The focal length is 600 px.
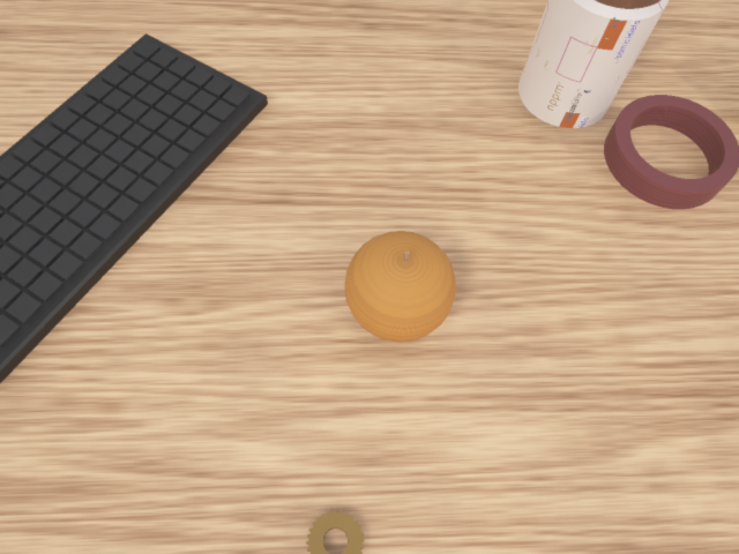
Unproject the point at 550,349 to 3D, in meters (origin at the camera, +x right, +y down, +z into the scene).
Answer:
(0.126, 0.050, 0.422)

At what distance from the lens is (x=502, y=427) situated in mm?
394

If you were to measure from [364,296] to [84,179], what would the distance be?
0.24 meters

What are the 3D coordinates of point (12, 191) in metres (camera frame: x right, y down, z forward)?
(-0.261, -0.063, 0.440)

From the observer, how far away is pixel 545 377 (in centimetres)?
41.2

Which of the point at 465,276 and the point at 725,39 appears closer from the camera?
the point at 465,276

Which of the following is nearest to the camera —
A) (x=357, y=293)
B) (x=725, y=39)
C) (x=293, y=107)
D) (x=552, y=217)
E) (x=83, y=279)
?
(x=357, y=293)

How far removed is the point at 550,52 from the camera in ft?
1.52

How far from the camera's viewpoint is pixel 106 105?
0.49 metres

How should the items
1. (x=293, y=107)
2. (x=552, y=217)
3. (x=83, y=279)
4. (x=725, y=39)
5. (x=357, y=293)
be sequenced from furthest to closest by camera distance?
(x=725, y=39) > (x=293, y=107) > (x=552, y=217) > (x=83, y=279) > (x=357, y=293)

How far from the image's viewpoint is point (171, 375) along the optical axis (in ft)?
1.31

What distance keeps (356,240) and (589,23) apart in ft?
0.74

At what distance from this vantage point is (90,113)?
0.48m

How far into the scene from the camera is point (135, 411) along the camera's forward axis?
15.23 inches

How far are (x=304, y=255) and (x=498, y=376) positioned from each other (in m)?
0.16

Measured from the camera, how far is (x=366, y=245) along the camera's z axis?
1.276ft

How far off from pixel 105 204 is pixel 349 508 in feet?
0.90

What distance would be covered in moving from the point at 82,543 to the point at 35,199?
0.24m

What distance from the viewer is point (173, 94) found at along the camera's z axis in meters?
0.49

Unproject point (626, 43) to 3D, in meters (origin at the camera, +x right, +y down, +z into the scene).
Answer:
(0.185, -0.168, 0.434)

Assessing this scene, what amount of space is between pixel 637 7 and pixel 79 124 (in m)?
0.42

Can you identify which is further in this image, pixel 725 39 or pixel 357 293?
pixel 725 39

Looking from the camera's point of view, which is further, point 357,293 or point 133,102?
point 133,102
